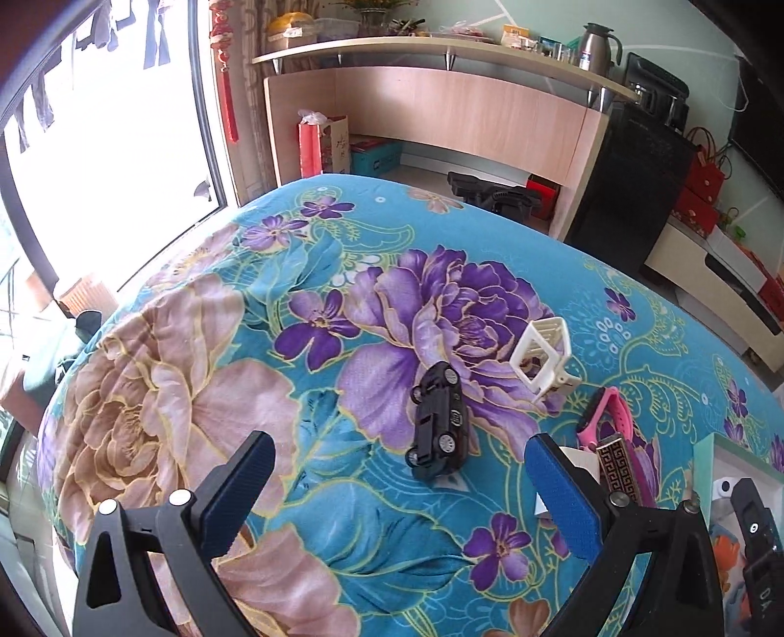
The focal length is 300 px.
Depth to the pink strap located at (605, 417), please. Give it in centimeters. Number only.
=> 19.4
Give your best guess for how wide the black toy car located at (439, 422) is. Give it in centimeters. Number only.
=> 3.2
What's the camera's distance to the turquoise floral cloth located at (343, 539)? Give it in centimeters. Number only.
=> 13.9
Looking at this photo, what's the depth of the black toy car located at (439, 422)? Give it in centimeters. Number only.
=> 16.2
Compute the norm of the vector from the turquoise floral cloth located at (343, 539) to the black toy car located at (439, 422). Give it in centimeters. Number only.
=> 8.6
